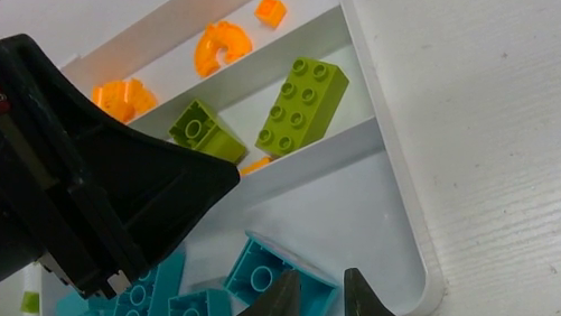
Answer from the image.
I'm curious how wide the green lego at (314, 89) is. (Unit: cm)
3.5 cm.

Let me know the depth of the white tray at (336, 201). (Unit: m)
0.264 m.

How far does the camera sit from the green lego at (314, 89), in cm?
26.0 cm.

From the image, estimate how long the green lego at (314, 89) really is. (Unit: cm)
6.0 cm.

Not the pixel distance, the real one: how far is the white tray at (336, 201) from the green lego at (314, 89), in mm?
67 mm.

